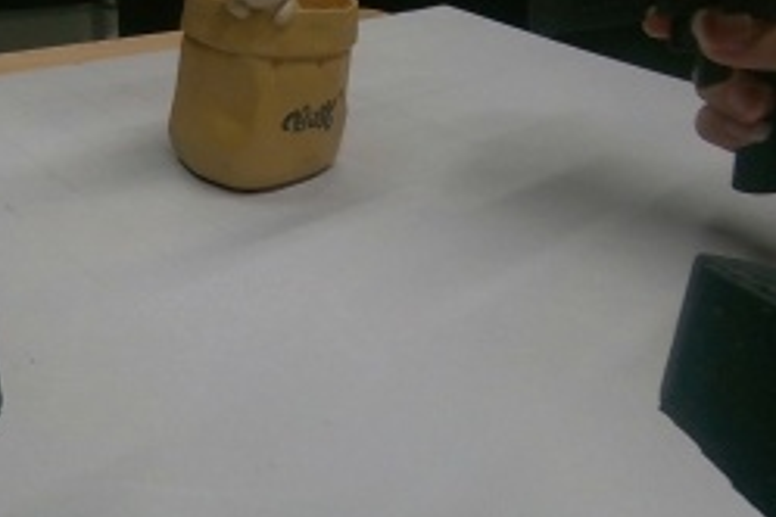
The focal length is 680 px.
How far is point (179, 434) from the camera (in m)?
0.19
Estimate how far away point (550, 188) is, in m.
0.35
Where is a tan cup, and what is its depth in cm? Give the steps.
Position in the image: (257, 123)
Endpoints: (250, 187), (270, 17)
Size in pixels = √((270 − 250)² + (187 − 17)²) = 171 px
Real size ≈ 7.1 cm
Distance = focal length × real size / size in pixels = 680 × 7.1 / 171 = 28.2 cm
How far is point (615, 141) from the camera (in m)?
0.42
